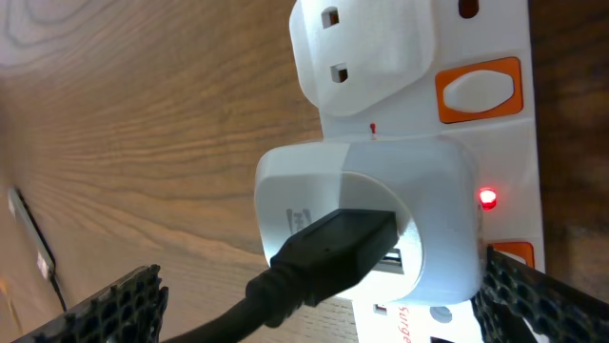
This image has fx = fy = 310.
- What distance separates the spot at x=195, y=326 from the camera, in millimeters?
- around 267 millimeters
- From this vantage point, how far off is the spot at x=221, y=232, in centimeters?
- around 21.3 centimeters
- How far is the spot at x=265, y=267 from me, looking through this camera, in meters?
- around 0.196 meters
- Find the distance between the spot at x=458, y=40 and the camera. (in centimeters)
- around 8.5 centimeters
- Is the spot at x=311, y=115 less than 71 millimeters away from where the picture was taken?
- no
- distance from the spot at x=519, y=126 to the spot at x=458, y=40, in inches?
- around 1.2 inches
